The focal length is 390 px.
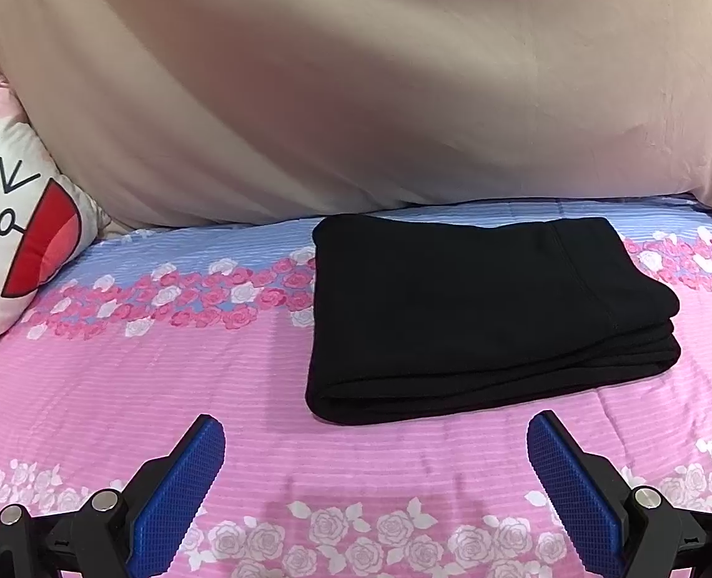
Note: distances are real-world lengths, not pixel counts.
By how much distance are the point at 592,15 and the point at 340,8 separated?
246 millimetres

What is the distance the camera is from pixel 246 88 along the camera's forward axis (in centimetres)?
36.5

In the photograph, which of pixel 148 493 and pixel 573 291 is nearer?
pixel 148 493

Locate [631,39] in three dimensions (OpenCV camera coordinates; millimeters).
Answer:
(279, -267, 262)

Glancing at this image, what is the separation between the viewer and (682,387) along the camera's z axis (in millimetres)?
222

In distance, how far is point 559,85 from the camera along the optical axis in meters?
0.312

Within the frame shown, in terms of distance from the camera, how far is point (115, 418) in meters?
0.270

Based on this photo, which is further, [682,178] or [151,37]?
[682,178]

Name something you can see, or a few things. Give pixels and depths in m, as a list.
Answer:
- large beige draped cloth (375, 48): 0.312 m
- pink floral bedspread (375, 517): 0.195 m

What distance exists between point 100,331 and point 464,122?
0.460m

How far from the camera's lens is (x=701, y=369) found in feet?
0.753

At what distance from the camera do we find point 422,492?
8.03 inches

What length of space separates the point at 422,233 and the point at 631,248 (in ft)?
0.915

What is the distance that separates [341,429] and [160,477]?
18.8cm

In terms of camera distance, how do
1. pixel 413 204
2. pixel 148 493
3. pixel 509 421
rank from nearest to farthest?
pixel 148 493 < pixel 509 421 < pixel 413 204

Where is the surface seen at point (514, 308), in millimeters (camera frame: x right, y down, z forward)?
(111, 13, 254)

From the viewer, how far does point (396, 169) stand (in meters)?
0.434

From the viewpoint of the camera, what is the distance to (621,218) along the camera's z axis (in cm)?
43.1
